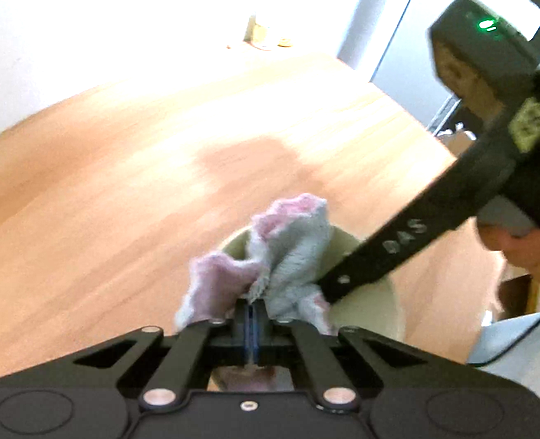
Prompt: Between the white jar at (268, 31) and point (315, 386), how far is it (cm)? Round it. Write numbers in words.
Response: forty-six centimetres

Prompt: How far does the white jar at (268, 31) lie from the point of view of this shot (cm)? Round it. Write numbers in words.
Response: forty centimetres

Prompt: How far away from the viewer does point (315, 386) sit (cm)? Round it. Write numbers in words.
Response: six centimetres

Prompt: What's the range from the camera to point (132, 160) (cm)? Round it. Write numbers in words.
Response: twenty-six centimetres

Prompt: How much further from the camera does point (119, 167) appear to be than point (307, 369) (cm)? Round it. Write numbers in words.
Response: nineteen centimetres

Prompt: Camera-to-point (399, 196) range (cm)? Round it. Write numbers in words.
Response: thirty-three centimetres

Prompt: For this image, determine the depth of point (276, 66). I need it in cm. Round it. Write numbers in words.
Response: forty-one centimetres

